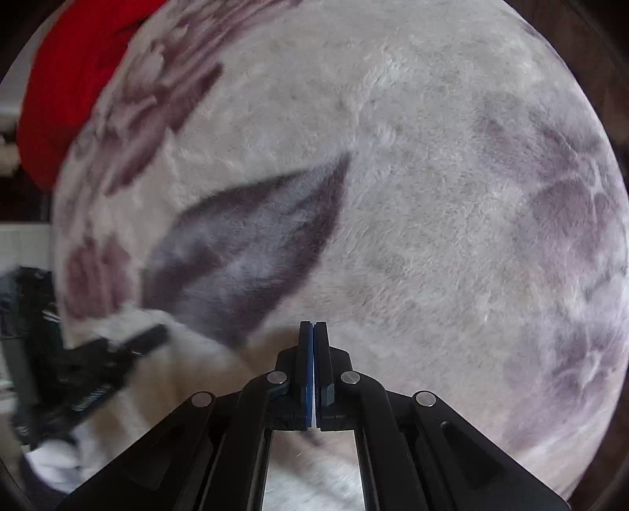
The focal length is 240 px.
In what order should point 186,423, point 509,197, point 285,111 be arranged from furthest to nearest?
point 285,111, point 509,197, point 186,423

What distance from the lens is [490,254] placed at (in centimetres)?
10.1

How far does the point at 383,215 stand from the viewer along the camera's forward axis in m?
0.12

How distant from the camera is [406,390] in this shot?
115mm

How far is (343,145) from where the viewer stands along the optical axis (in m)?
0.12

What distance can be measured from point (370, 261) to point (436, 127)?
8.5cm

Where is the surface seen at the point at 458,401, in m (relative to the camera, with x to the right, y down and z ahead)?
(0.085, 0.078, 0.106)

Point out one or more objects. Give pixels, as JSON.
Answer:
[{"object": "garment", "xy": [189, 377]}]

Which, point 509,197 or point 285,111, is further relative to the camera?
point 285,111

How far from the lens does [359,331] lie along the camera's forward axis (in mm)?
124

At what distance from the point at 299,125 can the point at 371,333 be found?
5.00 inches

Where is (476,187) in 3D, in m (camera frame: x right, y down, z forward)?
(0.085, -0.042, 0.101)

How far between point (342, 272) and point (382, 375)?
61mm

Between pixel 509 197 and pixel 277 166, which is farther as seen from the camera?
pixel 277 166

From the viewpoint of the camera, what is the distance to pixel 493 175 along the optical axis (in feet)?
0.32

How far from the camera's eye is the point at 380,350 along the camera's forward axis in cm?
12.1

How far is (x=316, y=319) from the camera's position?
0.13 m

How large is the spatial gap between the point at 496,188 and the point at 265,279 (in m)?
0.14
